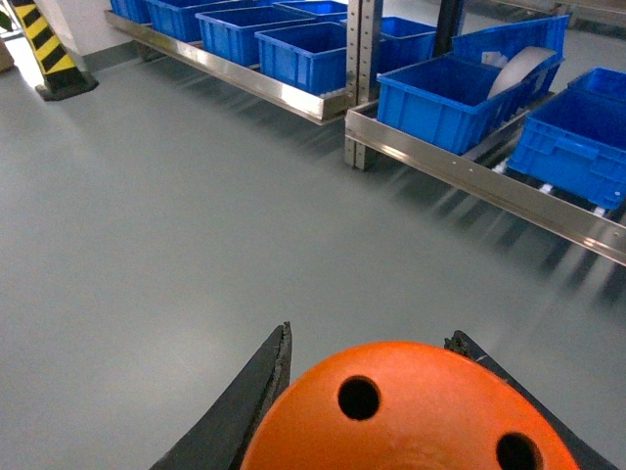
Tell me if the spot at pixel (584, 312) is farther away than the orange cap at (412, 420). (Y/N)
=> Y.
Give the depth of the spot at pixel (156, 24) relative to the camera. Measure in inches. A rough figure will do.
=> 83 inches.
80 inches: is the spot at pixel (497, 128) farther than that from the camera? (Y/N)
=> N.
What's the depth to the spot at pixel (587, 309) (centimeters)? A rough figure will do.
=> 125 centimeters.
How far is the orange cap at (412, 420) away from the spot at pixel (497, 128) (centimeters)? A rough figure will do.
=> 156 centimeters.
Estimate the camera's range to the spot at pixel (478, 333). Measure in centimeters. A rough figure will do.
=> 120 centimeters.
